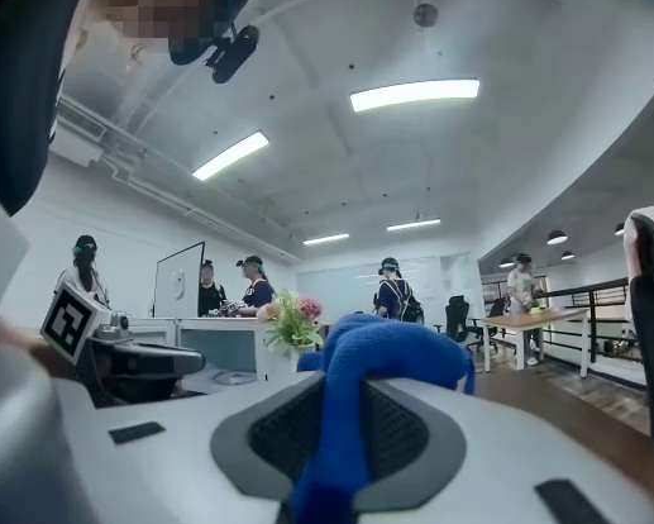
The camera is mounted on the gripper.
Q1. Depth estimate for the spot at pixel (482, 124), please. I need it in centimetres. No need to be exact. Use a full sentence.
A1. The spot at pixel (482, 124) has a depth from the camera of 213 cm.

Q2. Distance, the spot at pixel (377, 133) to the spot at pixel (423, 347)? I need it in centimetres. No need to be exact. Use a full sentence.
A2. Measured in 3D, the distance from the spot at pixel (377, 133) to the spot at pixel (423, 347) is 358 cm.

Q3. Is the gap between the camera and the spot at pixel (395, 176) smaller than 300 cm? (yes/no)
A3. no

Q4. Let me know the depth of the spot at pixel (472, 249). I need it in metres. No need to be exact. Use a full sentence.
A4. In this image, the depth of the spot at pixel (472, 249) is roughly 4.34 m.

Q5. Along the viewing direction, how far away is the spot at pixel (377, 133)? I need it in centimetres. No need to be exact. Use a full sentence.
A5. The camera sees the spot at pixel (377, 133) at a depth of 281 cm.

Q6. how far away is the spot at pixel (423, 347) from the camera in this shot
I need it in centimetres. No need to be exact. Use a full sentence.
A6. From the lens, the spot at pixel (423, 347) is about 9 cm away.

